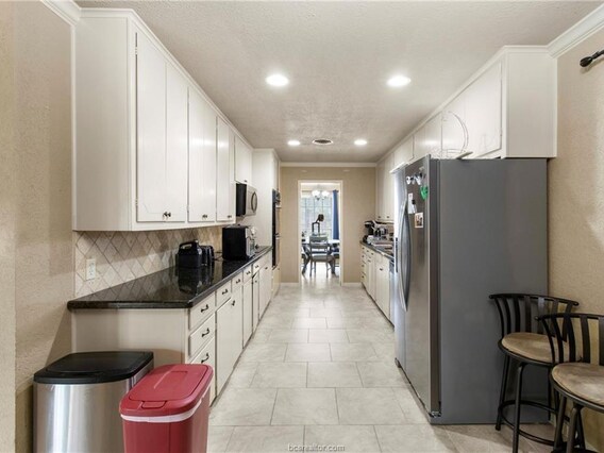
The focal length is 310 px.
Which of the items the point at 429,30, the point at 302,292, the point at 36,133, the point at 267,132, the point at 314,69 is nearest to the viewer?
the point at 36,133

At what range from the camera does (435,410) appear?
2.05 metres

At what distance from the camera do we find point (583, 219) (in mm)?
1843

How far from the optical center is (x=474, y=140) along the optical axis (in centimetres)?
249

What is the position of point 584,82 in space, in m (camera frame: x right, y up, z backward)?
(1.78, 0.91, -1.86)

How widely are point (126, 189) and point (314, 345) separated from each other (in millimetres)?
2455

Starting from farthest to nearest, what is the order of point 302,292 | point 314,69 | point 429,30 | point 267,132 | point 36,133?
1. point 302,292
2. point 267,132
3. point 314,69
4. point 429,30
5. point 36,133

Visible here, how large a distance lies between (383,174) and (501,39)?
3754mm

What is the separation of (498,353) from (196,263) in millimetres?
2608

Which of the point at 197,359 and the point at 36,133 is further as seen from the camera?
the point at 197,359

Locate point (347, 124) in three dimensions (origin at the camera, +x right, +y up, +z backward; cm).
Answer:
(57, 127, -382)

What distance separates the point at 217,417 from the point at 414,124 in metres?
3.65

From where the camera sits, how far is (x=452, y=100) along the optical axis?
2.87m

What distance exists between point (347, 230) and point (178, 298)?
16.2 feet

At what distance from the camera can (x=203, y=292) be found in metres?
2.00

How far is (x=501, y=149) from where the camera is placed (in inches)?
85.1

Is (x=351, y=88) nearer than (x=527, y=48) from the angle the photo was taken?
No

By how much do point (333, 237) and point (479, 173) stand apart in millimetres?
8847

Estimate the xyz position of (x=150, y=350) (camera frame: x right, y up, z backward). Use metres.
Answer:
(-0.86, -0.71, -1.81)

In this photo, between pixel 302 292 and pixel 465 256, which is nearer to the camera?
pixel 465 256

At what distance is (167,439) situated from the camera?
132cm

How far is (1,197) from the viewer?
1477 mm

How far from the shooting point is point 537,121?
2.10 meters
